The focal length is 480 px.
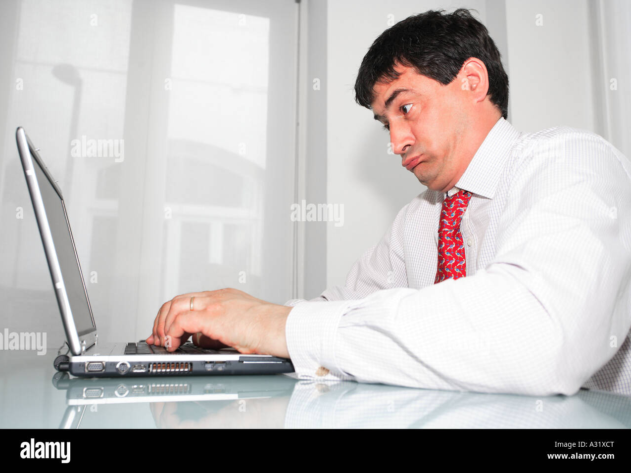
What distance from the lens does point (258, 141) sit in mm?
2284

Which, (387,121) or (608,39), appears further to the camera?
(608,39)

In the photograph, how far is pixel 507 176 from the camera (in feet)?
2.94

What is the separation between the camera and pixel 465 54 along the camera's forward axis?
41.6 inches

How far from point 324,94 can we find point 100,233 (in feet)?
3.67

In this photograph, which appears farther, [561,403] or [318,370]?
[318,370]

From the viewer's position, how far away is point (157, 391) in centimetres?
53

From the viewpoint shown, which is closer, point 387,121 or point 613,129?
point 387,121

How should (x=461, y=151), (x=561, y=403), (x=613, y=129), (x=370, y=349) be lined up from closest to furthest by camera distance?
(x=561, y=403)
(x=370, y=349)
(x=461, y=151)
(x=613, y=129)

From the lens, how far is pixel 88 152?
203 centimetres

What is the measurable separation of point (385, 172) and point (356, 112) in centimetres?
29

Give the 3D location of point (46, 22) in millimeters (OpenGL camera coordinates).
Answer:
(-1150, 914, -2061)

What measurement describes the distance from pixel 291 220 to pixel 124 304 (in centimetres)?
82

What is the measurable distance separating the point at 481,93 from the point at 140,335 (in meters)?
1.64

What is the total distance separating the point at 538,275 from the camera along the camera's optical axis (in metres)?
0.53

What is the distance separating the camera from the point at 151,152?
212 centimetres

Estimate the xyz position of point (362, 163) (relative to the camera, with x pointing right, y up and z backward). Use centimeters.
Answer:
(20, 31, -202)

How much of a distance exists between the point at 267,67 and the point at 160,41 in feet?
1.64

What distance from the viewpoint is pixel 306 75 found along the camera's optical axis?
7.74ft

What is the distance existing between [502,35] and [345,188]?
913 mm

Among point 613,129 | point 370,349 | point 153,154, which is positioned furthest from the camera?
point 153,154

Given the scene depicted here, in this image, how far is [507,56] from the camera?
196 centimetres

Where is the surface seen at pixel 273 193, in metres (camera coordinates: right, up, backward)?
(-0.20, 0.20, -2.27)
